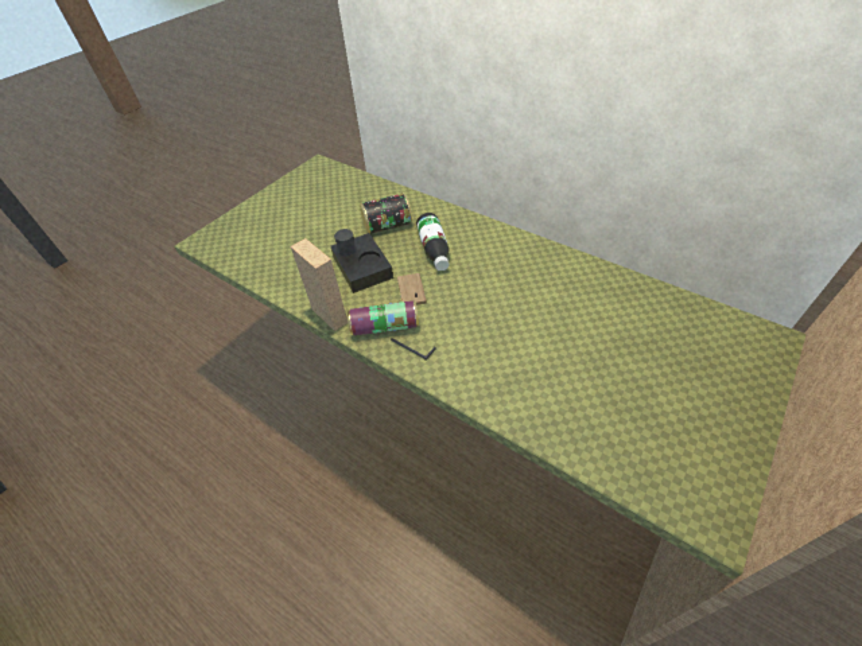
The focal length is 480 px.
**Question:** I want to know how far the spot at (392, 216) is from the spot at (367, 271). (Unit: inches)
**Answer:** 7

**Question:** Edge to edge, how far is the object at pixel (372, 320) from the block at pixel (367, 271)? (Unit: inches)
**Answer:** 3

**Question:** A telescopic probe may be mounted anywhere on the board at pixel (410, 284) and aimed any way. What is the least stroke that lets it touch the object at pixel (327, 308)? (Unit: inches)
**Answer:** 5

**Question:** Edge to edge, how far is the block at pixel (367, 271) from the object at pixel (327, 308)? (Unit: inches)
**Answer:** 2

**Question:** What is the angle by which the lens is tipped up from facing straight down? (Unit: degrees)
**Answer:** 41

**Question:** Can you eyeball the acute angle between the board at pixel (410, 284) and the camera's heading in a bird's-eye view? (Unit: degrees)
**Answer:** 8

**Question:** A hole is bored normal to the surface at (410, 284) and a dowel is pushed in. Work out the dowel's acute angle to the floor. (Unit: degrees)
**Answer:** 89

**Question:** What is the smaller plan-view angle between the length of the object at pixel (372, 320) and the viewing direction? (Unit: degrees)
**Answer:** 85

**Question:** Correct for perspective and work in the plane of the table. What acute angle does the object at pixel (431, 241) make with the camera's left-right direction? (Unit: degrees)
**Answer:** 78

